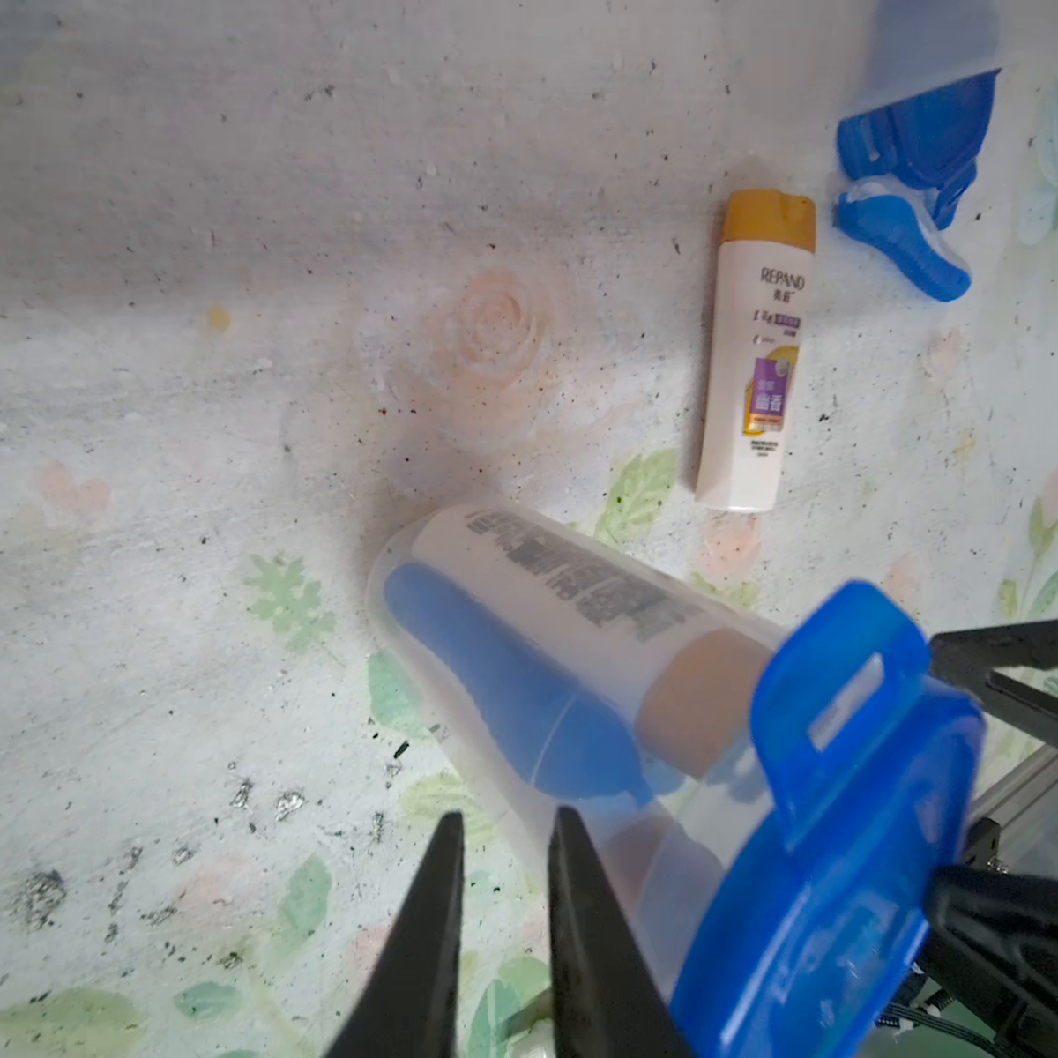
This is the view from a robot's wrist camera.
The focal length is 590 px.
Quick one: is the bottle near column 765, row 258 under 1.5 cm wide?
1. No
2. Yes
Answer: 1
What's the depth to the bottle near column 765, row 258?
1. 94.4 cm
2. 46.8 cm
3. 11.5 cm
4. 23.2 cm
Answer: 4
